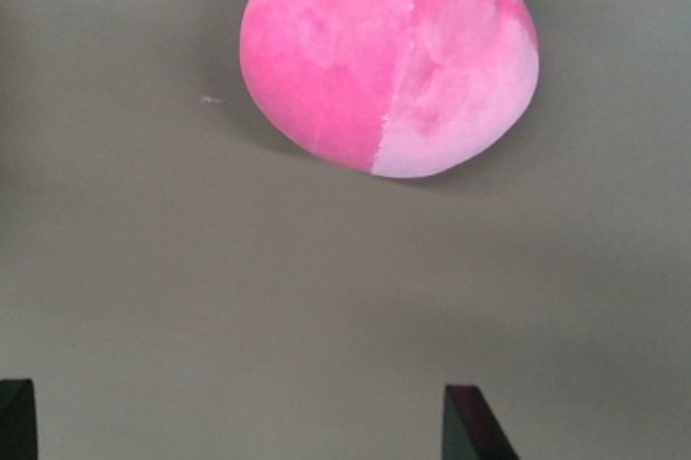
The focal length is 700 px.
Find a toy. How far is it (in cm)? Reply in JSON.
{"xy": [389, 47], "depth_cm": 38.1}
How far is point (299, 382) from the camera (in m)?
0.571
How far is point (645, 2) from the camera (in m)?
0.491
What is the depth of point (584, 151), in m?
0.515
